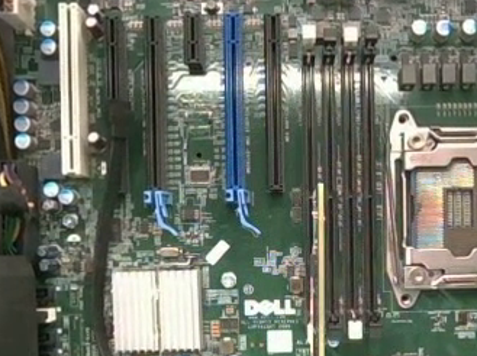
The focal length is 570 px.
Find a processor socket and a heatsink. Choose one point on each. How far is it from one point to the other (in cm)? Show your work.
Processor socket: at (457, 203), depth ≈ 29.9 cm
Heatsink: at (157, 303), depth ≈ 29.5 cm
Offset across the image ≈ 16.5 cm
Depth offset = 29.9 - 29.5 = 0.4 cm
Distance = sqrt(offset across the image^2 + depth offset^2) = sqrt(16.5^2 + 0.4^2) = 16.5 cm
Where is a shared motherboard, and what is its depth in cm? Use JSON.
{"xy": [373, 187], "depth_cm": 29.9}
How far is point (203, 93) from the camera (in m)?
0.299
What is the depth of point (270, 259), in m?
0.302
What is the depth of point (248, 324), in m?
0.303
